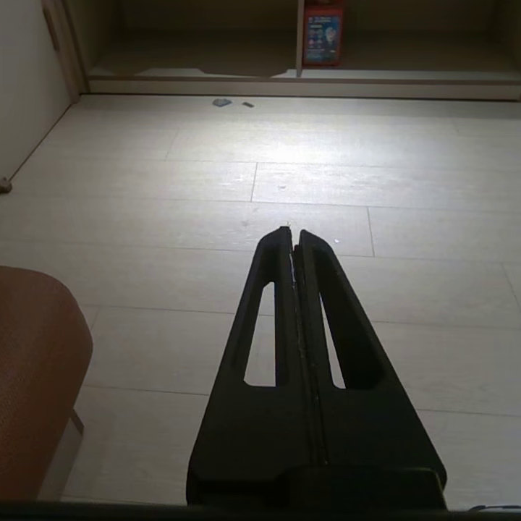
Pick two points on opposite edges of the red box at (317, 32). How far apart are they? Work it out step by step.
Real size ≈ 13.0 cm
Edges: (304, 31), (341, 34)
Size in pixels = √((341 − 304)² + (34 − 31)²) = 37 px
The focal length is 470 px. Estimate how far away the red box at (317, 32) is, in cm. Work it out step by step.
Distance from the camera = focal length × real size / size in pixels = 470 × 13.0 / 37 = 165.1 cm
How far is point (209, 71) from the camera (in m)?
1.724
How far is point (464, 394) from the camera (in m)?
0.851
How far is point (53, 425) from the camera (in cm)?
46.5
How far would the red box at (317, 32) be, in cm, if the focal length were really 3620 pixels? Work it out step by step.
Distance from the camera = focal length × real size / size in pixels = 3620 × 13.0 / 37 = 1271.9 cm
